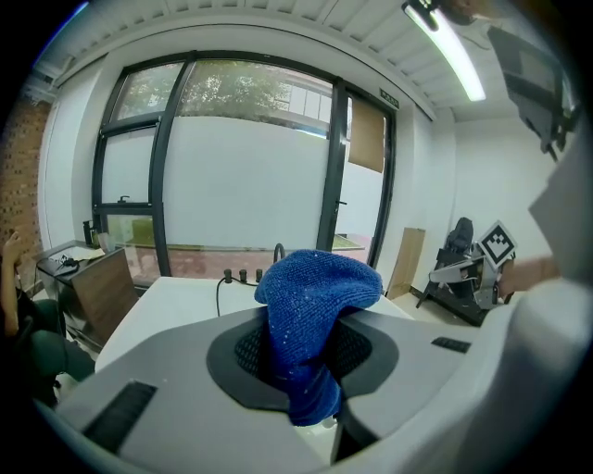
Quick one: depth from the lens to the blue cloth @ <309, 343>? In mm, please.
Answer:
Approximately 71 millimeters
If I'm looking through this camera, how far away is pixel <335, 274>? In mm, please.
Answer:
Approximately 83 millimeters
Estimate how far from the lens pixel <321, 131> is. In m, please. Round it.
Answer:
Approximately 1.22 meters
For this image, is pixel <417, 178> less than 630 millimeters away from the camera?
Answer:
No
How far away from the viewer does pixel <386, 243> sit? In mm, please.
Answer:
Approximately 1708 millimeters
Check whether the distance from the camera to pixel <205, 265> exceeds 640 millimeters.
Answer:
Yes
